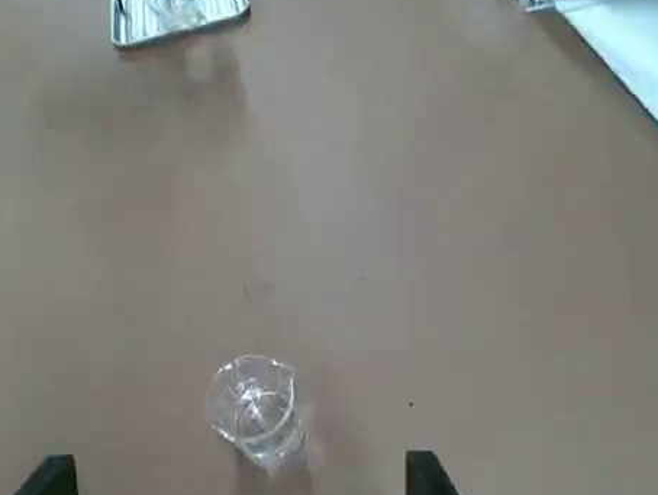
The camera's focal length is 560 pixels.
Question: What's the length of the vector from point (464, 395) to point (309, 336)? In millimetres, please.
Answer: About 129 mm.

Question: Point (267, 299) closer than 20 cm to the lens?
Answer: No.

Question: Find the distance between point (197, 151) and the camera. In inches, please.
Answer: I'd estimate 24.3 in.

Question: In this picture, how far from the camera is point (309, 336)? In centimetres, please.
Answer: It's 46.6 cm away.

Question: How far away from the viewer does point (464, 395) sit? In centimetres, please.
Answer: Point (464, 395) sits about 42.3 cm away.

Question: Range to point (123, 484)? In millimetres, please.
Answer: Roughly 403 mm.

